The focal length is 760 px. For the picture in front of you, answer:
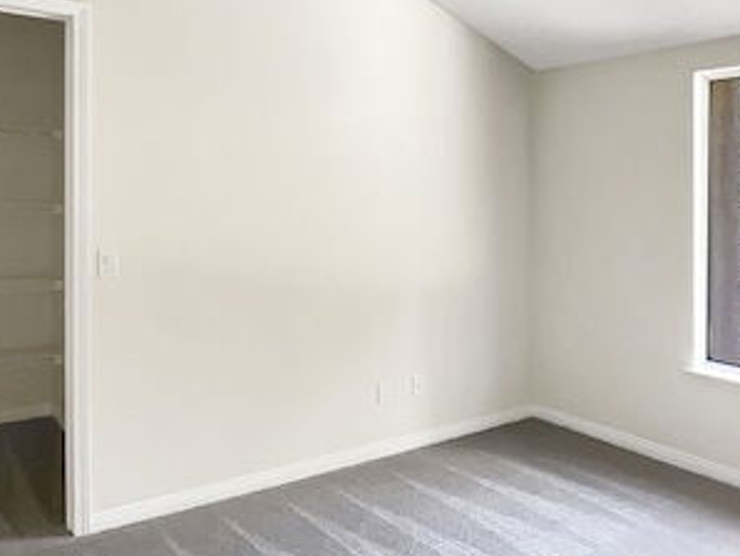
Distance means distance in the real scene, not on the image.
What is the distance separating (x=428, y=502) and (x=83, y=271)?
182cm

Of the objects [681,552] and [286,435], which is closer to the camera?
[681,552]

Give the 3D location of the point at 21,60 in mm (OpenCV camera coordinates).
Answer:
(-2173, -1368, 4921)

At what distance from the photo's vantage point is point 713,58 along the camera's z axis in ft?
12.2

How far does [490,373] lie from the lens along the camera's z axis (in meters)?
4.68

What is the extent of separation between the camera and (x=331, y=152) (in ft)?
12.5

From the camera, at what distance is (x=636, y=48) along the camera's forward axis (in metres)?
4.01

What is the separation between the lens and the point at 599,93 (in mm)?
4317

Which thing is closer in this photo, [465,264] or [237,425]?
[237,425]

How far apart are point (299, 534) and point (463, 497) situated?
2.72 ft

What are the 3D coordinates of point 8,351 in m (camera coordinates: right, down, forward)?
(-2.27, 0.46, 4.98)

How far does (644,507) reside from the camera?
3.43 m

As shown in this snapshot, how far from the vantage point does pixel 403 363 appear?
4213mm

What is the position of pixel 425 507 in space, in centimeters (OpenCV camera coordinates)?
(27, 105, 346)

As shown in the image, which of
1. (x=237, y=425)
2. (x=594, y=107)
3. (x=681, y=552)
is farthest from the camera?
(x=594, y=107)

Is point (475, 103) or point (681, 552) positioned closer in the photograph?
point (681, 552)

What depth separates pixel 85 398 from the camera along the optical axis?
3.19 m

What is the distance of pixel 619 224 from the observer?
425cm

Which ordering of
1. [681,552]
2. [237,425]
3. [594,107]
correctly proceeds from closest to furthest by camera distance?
[681,552] < [237,425] < [594,107]

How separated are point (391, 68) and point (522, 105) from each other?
110 centimetres

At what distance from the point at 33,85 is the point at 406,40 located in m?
2.48

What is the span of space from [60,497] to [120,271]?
1.19 m

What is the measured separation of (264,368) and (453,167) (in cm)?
161
